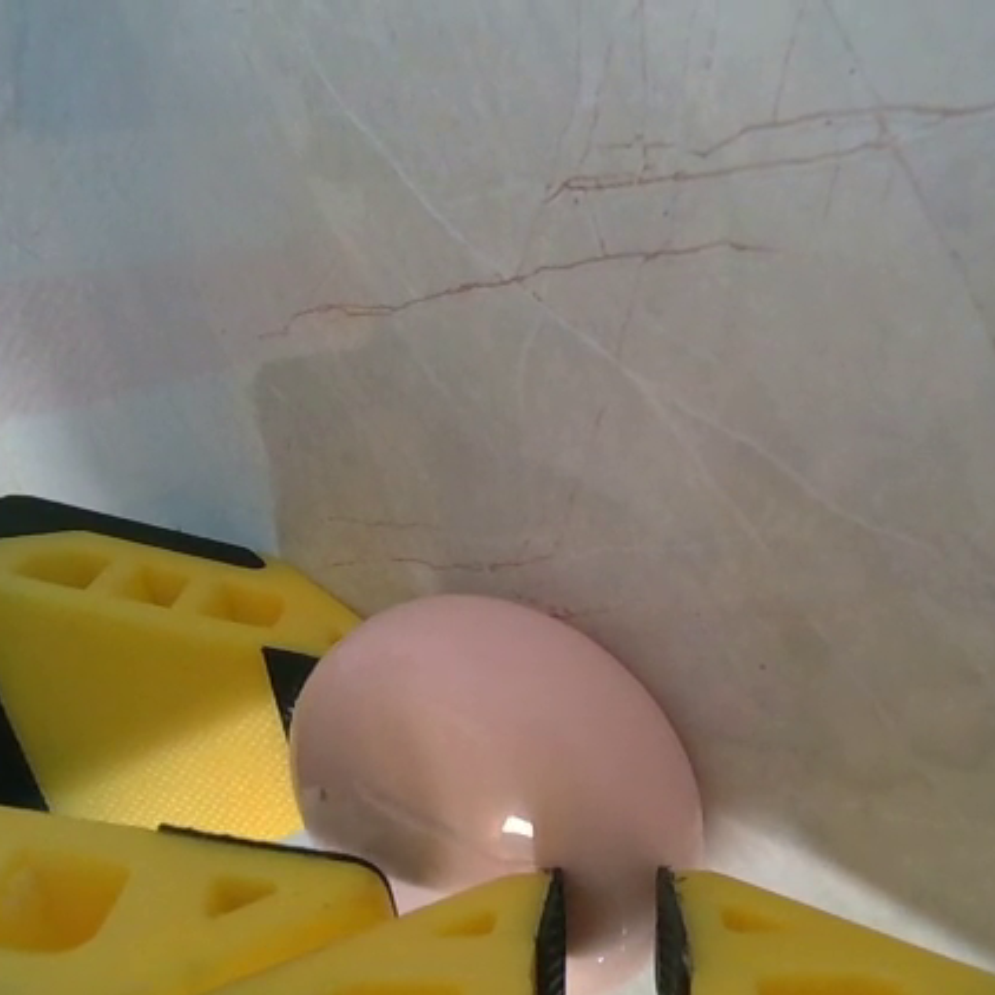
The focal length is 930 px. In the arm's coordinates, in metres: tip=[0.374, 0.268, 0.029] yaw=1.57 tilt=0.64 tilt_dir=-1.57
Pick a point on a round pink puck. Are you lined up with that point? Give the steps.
Round pink puck: at (489, 743)
Spot straight below the gripper: (618, 909)
Offset right in the image ≈ -0.015 m
Offset up in the image ≈ 0.015 m
Image right, in the arm's axes = (cos(yaw), sin(yaw)) = (cos(1.57), sin(1.57)) = (0.001, 1.000)
Image up, in the arm's axes = (-sin(yaw), cos(yaw)) = (-1.000, 0.001)
Move = offset right · image right + offset up · image up = -0.015 · (0.001, 1.000) + 0.015 · (-1.000, 0.001) = (-0.015, -0.015) m
Target = tip + move = (0.374, 0.268) + (-0.015, -0.015) = (0.359, 0.253) m
Length of the move = √((-0.015)² + (-0.015)²) = 0.021 m
Lined up (within 0.02 m)? 0.021 ≥ 0.02, so no
